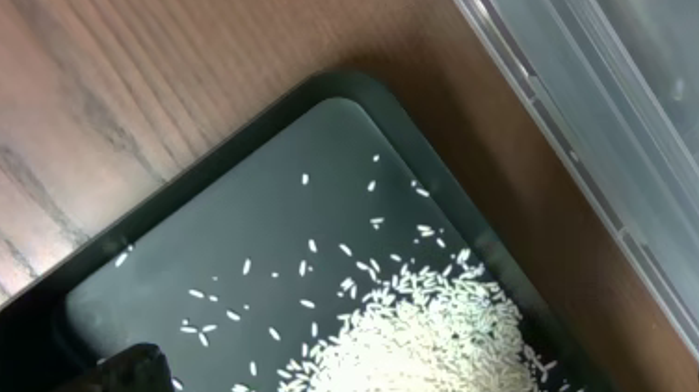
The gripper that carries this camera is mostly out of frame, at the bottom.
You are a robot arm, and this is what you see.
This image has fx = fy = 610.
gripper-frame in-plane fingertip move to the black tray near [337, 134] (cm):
left 5 and down 4
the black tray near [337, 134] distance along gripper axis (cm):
19
